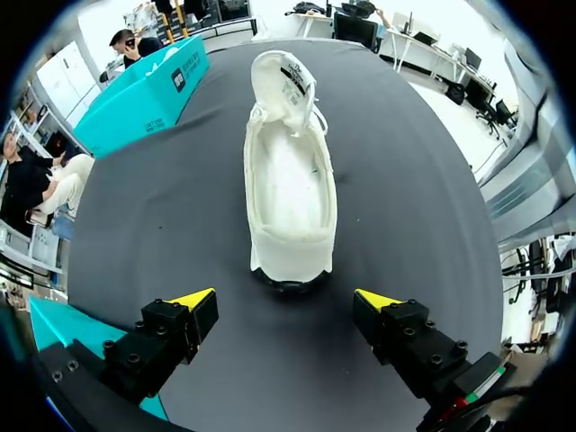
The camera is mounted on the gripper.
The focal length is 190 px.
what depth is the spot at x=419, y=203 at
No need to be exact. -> 24 cm
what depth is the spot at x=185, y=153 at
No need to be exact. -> 28 cm
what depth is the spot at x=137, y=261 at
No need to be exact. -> 22 cm
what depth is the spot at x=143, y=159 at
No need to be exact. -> 29 cm
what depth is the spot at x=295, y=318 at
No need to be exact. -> 19 cm
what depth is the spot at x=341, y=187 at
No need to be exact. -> 25 cm
